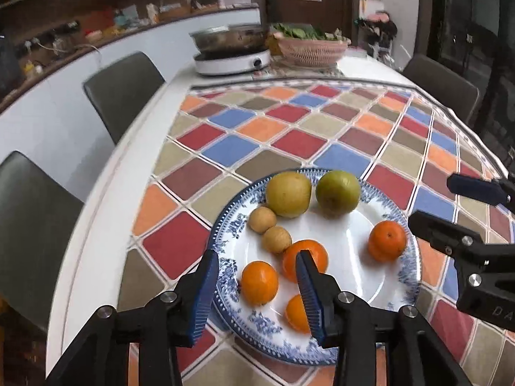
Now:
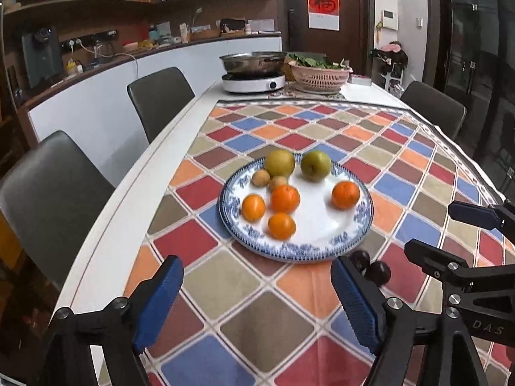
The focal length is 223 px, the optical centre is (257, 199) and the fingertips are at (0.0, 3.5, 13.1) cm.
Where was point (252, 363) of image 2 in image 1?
out of view
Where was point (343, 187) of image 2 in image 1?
[387, 235]
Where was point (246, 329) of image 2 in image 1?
out of view
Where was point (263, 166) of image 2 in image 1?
[263, 198]
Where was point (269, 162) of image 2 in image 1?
[273, 194]
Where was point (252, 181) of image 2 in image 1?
[250, 225]
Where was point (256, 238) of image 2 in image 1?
[270, 334]
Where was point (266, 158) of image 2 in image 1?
[266, 183]
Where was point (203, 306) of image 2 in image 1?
out of view
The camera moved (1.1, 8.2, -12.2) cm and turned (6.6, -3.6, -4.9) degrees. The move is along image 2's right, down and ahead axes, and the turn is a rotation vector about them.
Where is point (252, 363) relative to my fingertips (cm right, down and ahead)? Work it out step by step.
In image 1: out of view, so can't triangulate
Depth ~ 16.4 cm
Right of the camera ~ -0.4 cm
Down from the camera ~ 15.1 cm
From the fingertips = (right, down, depth) - fingertips = (-0.4, 15.1, 16.4) - (0.0, 3.5, 13.1) = (-0.4, 11.6, 3.3) cm
Between the fingers? no
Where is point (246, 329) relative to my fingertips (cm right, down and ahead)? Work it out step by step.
In image 1: out of view, so can't triangulate
Depth ~ 19.1 cm
Right of the camera ~ -1.1 cm
Down from the camera ~ 12.7 cm
From the fingertips = (right, down, depth) - fingertips = (-1.1, 12.7, 19.1) - (0.0, 3.5, 13.1) = (-1.1, 9.2, 6.0) cm
Between the fingers? no
